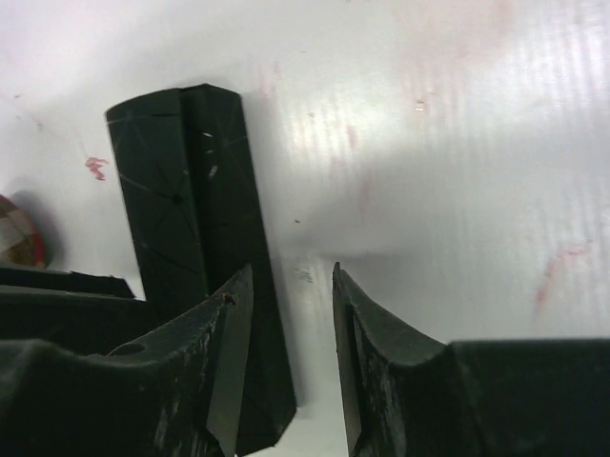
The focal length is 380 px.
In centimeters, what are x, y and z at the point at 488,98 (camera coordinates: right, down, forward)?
(6.3, -4.6, 13.0)

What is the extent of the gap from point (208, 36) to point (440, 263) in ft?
0.465

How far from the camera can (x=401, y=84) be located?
14.0 cm

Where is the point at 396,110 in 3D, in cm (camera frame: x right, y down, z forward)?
(3.4, -4.6, 14.3)

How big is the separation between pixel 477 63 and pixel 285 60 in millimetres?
75

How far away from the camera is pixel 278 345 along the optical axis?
0.180 m

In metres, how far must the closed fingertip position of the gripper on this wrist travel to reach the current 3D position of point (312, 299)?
0.030

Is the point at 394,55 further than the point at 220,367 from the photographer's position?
Yes

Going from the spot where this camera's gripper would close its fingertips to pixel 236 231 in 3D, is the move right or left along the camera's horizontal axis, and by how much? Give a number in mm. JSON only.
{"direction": "left", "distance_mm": 25}

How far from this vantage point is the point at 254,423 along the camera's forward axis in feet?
0.571

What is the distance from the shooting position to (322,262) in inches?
6.68

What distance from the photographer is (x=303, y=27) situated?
0.150m

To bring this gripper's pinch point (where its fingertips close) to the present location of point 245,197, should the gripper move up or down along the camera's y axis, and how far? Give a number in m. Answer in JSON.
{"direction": "up", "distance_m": 0.034}

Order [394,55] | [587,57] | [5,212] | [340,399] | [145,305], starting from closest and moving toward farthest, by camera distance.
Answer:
[587,57]
[394,55]
[145,305]
[340,399]
[5,212]

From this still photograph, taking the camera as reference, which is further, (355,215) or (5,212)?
(5,212)

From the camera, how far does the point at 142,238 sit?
159 mm

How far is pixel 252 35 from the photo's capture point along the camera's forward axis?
0.159 metres

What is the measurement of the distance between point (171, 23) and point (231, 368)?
159mm

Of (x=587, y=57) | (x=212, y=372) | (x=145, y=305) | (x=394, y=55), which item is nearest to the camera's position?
(x=212, y=372)

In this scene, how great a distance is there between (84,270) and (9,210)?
0.057 meters

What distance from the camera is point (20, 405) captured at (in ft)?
0.111

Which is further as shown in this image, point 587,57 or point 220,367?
point 587,57

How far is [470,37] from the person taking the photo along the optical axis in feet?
0.420

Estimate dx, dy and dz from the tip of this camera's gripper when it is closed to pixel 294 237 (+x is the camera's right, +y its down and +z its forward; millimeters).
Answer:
(0, -16, 23)

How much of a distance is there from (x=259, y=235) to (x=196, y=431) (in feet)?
0.342

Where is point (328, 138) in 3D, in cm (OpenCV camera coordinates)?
(0.9, -3.8, 15.6)

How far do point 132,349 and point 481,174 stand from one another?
0.125 meters
